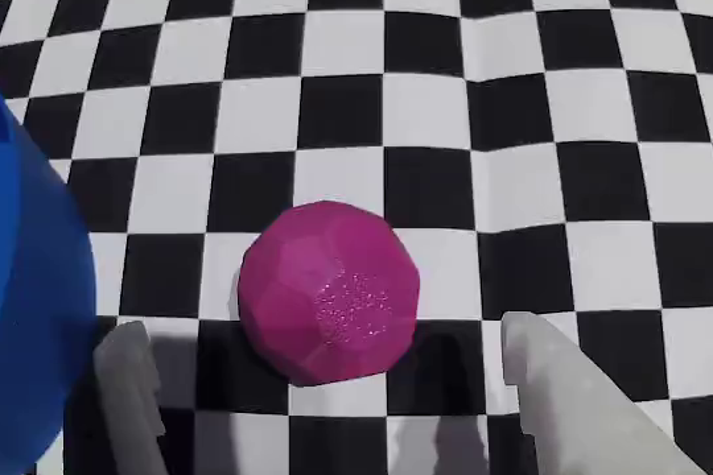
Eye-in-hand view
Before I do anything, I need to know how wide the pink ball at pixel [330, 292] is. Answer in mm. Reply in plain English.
Side to side, the width of the pink ball at pixel [330, 292] is about 32mm.
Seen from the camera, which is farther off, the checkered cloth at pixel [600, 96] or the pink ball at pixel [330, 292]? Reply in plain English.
Of the two, the checkered cloth at pixel [600, 96] and the pink ball at pixel [330, 292], the farther is the checkered cloth.
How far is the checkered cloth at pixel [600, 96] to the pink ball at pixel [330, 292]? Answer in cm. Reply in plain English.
Measured in 3D, the distance from the checkered cloth at pixel [600, 96] to the pink ball at pixel [330, 292] is 8.6cm.
